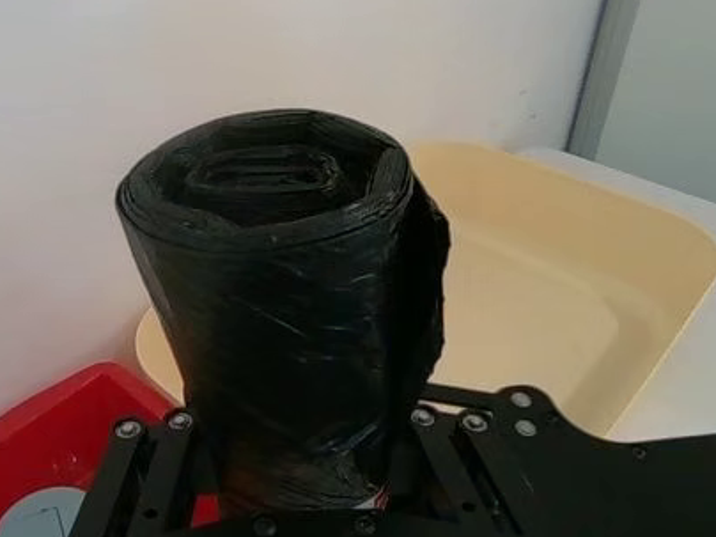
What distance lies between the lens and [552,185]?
0.58 m

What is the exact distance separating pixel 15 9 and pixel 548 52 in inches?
23.21

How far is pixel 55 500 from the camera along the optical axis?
0.30 meters

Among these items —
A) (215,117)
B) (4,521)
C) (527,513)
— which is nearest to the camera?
(527,513)

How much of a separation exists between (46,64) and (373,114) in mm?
276

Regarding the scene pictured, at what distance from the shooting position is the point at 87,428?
385 mm

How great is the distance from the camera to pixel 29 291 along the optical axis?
1.140 ft

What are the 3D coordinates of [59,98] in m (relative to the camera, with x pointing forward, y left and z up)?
(0.325, 0.143, 0.082)

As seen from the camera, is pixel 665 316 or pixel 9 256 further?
pixel 665 316

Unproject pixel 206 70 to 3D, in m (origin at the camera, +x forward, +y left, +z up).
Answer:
(0.393, 0.086, 0.112)

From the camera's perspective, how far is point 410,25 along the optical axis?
1.773 feet

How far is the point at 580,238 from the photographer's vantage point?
22.97 inches

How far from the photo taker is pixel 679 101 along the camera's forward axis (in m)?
0.84

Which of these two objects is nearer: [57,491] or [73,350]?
[57,491]

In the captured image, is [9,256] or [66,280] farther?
[66,280]

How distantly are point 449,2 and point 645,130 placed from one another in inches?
15.99

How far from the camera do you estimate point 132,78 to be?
1.162 ft

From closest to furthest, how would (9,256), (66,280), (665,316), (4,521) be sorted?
1. (4,521)
2. (9,256)
3. (66,280)
4. (665,316)

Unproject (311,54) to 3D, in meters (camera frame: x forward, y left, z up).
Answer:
(0.460, 0.031, 0.139)

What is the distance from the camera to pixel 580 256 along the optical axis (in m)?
0.59

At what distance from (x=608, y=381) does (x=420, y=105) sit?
0.862 ft

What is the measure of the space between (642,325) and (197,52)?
376mm

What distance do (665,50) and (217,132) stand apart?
814 millimetres
